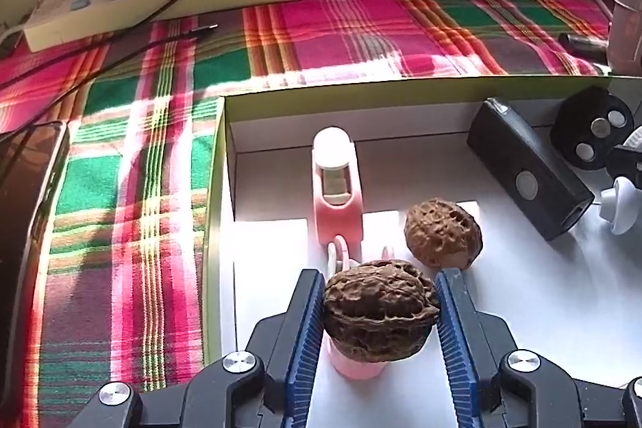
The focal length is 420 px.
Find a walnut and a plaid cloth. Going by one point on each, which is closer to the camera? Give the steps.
Walnut: at (380, 311), depth ≈ 10.3 cm
Plaid cloth: at (380, 9), depth ≈ 31.5 cm
Compare the depths: 10.3 < 31.5
Closer: walnut
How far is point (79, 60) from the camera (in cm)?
25.6
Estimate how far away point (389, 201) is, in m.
0.181
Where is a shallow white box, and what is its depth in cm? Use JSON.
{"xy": [586, 311], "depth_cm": 15.0}
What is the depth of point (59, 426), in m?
0.099
